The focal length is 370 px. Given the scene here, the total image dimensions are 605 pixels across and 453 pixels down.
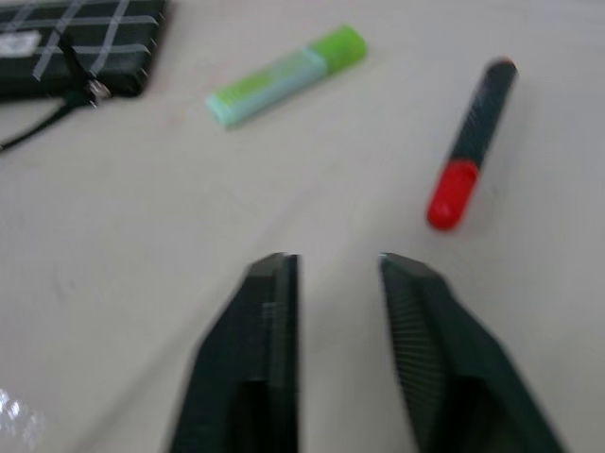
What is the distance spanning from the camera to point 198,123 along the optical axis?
22.8cm

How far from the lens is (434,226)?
163 mm

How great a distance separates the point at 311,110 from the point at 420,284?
166mm

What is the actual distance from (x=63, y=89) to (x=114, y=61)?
0.04 metres

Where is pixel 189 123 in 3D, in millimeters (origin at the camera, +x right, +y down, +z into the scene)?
(-66, -63, 229)

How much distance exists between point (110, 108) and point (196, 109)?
0.215 ft

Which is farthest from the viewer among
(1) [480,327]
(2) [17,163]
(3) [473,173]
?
(2) [17,163]

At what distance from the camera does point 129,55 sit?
0.830 feet

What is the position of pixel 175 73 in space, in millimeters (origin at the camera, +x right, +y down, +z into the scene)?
(-87, -109, 264)

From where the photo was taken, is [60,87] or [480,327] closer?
[480,327]

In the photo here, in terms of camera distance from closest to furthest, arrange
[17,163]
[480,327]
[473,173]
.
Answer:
[480,327]
[473,173]
[17,163]

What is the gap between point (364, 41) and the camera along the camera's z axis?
23.9cm

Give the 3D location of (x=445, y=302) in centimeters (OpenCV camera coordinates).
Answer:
(2.8, 1.5, 7.1)

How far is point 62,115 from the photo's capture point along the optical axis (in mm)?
250

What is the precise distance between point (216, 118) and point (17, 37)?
17.8cm

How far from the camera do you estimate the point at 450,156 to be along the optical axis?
173 mm

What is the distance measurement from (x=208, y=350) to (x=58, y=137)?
23.8 centimetres

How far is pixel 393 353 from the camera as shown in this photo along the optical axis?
0.283 ft

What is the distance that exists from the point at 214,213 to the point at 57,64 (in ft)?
0.57

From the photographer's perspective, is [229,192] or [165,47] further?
[165,47]

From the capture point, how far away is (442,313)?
68mm

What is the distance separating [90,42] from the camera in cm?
26.2

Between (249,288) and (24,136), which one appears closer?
(249,288)
